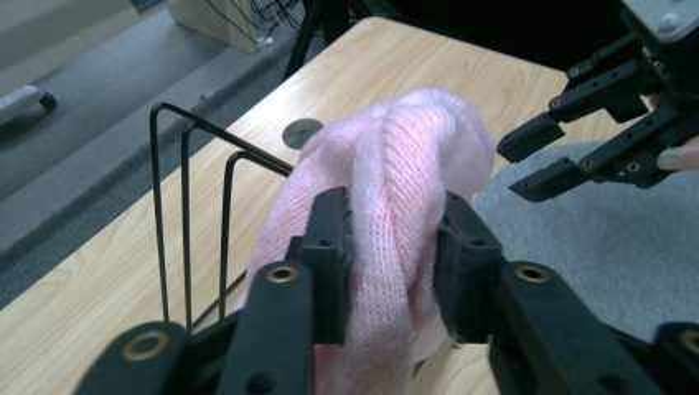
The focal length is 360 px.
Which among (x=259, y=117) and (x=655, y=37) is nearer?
(x=655, y=37)

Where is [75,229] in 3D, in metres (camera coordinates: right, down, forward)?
(-0.840, 0.098, 1.083)

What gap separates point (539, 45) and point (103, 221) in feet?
4.931

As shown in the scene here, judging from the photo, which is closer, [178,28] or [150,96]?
[150,96]

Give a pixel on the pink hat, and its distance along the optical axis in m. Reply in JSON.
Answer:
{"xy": [396, 190], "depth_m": 0.089}

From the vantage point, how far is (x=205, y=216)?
34.8 cm

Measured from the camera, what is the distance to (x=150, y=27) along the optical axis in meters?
1.740

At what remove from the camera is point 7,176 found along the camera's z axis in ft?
4.034

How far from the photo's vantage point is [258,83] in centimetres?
143.2

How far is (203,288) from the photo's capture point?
305mm

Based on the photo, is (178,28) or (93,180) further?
(178,28)

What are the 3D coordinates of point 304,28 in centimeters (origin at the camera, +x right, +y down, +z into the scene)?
(-16.9, -62.1, 130.8)

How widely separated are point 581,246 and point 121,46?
200.1 centimetres

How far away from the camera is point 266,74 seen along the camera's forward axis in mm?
1461

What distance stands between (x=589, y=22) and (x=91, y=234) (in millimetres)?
1594

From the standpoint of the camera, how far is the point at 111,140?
4.249 feet

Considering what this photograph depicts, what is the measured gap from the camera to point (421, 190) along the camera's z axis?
3.48 inches

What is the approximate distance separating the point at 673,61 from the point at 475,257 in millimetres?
195
